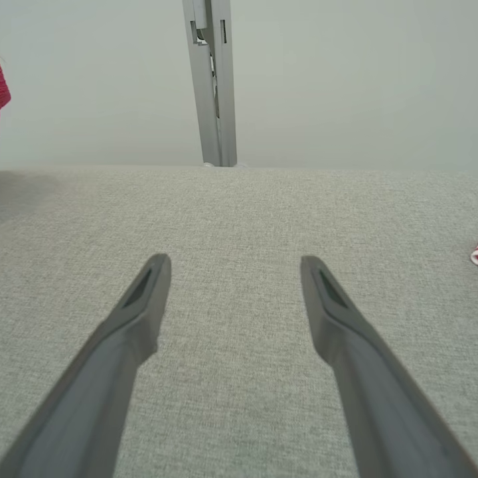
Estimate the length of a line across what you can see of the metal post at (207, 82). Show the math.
Physical span ≈ 7.9 cm
Edges: (193, 84), (234, 81)
Apparent span = √((234 - 193)² + (84 - 81)²) = 41 px
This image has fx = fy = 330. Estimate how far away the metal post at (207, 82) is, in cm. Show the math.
Depth = focal length · physical span / apparent span = 330 · 7.9 / 41 = 63.6 cm
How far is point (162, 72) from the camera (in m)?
0.618
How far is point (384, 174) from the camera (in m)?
0.355
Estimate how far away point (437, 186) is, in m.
0.327
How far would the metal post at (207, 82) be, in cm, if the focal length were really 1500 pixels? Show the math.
Depth = focal length · physical span / apparent span = 1500 · 7.9 / 41 = 289.0 cm
